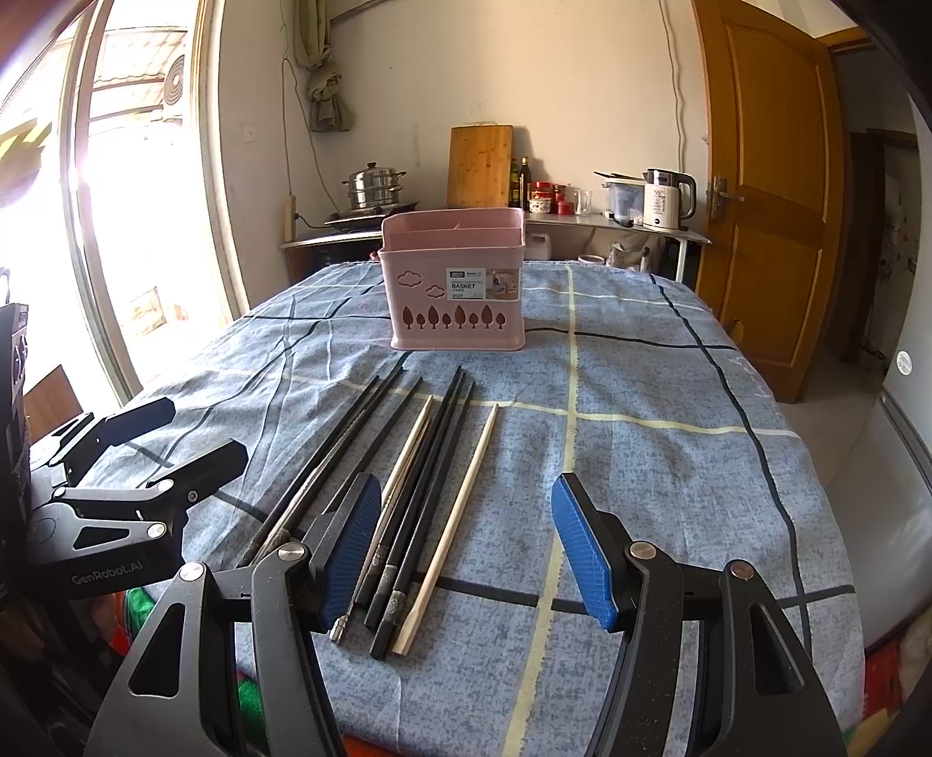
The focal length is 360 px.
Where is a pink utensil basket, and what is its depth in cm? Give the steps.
Position in the image: (451, 266)
Opposite edges: (384, 279), (520, 279)
Span in the image = 520 - 384 = 136 px
Actual span ≈ 13.7 cm
Depth = focal length × actual span / span in the image = 360 × 13.7 / 136 = 36.3 cm
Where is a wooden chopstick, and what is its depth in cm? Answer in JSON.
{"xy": [402, 642], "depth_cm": 13.6}
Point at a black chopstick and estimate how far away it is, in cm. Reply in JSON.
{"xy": [412, 555], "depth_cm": 17.9}
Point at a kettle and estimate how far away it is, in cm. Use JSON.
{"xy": [662, 190], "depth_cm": 98.1}
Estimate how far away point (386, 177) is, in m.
1.37
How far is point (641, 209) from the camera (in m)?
1.21
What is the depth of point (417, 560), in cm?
17.8
